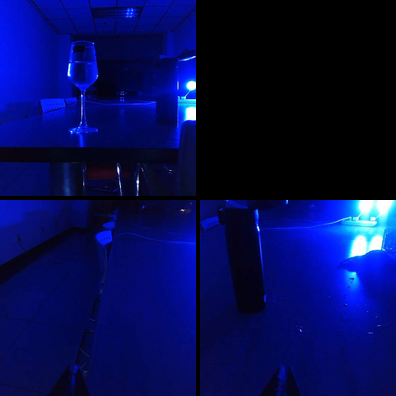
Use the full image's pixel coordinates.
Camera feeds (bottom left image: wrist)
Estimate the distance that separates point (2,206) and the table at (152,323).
About 2.54 m
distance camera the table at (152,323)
About 0.41 m
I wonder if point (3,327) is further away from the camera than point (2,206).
No
